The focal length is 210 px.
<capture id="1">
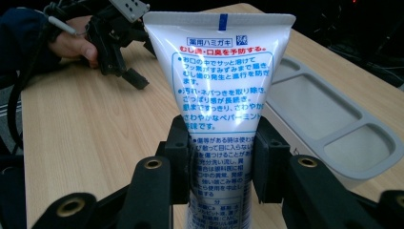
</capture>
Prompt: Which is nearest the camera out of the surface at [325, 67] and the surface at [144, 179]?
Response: The surface at [144, 179]

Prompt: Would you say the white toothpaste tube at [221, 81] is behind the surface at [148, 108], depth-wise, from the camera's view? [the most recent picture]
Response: Nope

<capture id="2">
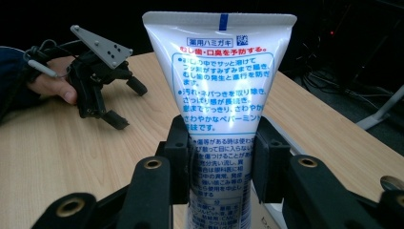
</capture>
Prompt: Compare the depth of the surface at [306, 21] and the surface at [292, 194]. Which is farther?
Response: The surface at [306, 21]

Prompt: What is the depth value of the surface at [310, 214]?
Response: 5.2 centimeters

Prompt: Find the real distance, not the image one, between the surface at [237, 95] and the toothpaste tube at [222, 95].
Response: 0.6 centimeters

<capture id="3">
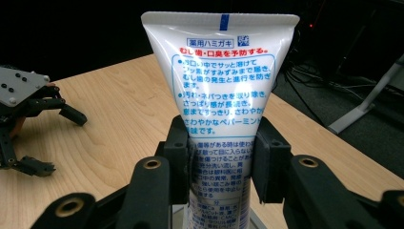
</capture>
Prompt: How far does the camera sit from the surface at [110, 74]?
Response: 46.2 centimeters

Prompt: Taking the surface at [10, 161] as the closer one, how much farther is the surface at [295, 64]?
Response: 155.2 centimeters

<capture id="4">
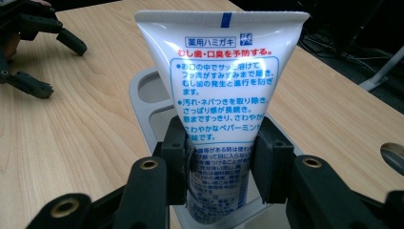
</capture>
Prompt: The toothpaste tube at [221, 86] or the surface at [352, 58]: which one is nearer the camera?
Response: The toothpaste tube at [221, 86]

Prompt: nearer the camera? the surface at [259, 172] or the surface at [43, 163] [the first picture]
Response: The surface at [259, 172]

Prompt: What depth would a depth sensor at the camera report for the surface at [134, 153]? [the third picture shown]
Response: 32.0 centimeters

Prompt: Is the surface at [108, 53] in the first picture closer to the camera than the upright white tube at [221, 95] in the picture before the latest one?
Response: Nope

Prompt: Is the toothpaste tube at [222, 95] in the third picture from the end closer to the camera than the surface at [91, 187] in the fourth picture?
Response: Yep

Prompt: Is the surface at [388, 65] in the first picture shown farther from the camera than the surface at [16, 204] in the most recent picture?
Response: Yep

